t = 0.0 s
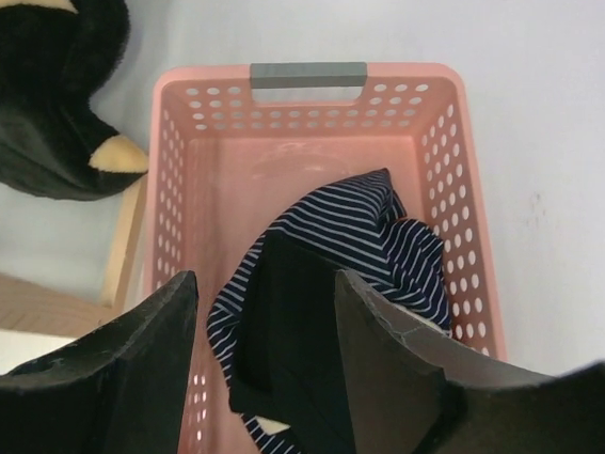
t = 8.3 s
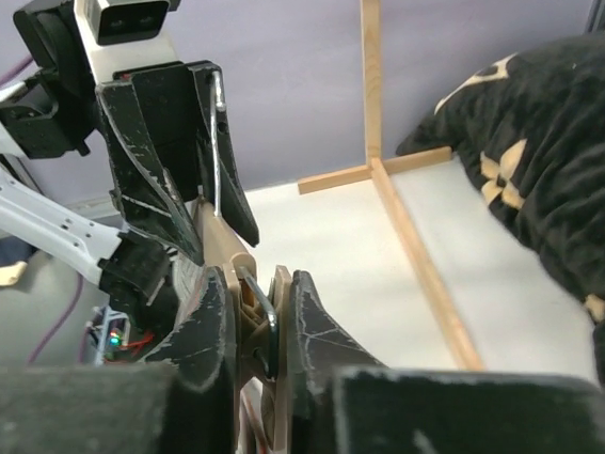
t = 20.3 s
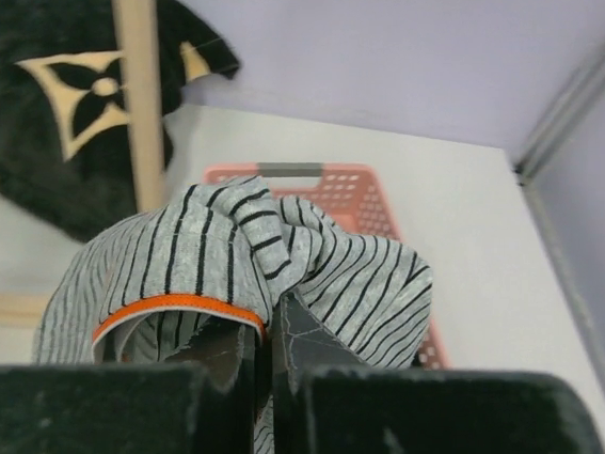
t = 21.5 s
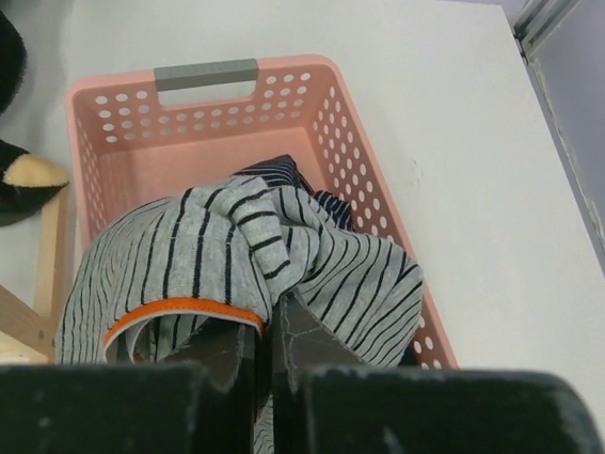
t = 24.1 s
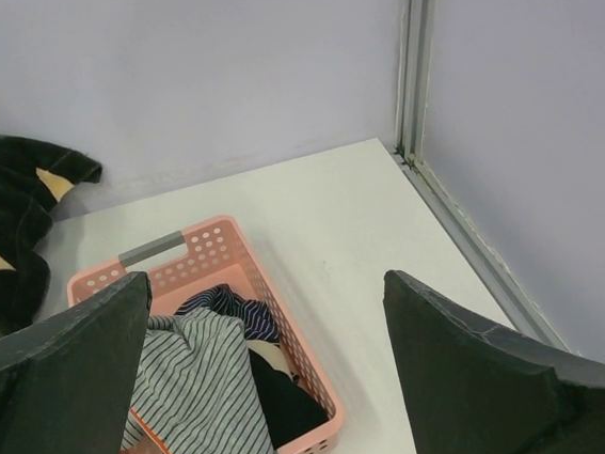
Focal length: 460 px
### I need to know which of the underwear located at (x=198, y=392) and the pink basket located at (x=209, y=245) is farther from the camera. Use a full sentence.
In this photo, of the underwear located at (x=198, y=392) and the pink basket located at (x=209, y=245), the more distant one is the pink basket.

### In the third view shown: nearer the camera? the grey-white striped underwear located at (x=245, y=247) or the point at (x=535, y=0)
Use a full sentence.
Of the grey-white striped underwear located at (x=245, y=247) and the point at (x=535, y=0), the lower depth value goes to the grey-white striped underwear located at (x=245, y=247).

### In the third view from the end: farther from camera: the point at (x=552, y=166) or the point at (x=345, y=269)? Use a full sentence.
Checking the point at (x=552, y=166) against the point at (x=345, y=269), the farther from the camera turns out to be the point at (x=552, y=166).

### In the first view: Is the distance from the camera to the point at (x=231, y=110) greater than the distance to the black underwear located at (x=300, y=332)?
Yes.

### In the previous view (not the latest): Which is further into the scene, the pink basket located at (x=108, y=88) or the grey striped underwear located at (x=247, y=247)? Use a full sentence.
Between the pink basket located at (x=108, y=88) and the grey striped underwear located at (x=247, y=247), the object deeper in the scene is the pink basket.

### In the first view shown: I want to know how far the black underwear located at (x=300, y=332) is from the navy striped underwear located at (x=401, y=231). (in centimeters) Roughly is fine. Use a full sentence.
The Euclidean distance from the black underwear located at (x=300, y=332) to the navy striped underwear located at (x=401, y=231) measures 12 centimeters.

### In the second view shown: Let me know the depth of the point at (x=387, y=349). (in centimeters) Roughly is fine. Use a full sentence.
The camera is separated from the point at (x=387, y=349) by 59 centimeters.

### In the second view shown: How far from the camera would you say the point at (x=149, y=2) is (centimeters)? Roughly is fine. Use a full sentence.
The camera sees the point at (x=149, y=2) at a depth of 26 centimeters.

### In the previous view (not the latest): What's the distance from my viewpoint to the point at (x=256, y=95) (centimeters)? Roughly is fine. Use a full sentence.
The depth of the point at (x=256, y=95) is 38 centimeters.

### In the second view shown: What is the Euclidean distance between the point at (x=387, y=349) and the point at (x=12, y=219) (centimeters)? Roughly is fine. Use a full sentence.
The distance separating the point at (x=387, y=349) and the point at (x=12, y=219) is roughly 48 centimeters.

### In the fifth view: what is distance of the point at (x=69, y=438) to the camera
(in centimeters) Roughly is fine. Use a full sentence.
The z-distance from the camera to the point at (x=69, y=438) is 9 centimeters.

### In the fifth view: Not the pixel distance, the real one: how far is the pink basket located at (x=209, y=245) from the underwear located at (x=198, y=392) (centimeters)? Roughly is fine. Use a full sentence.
The actual distance between the pink basket located at (x=209, y=245) and the underwear located at (x=198, y=392) is close to 24 centimeters.

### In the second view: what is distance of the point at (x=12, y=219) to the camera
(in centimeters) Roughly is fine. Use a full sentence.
From the lens, the point at (x=12, y=219) is about 52 centimeters away.

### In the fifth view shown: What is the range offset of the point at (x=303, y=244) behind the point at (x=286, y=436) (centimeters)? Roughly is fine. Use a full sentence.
The point at (x=303, y=244) sits deeper in the scene than the point at (x=286, y=436), by 25 centimeters.

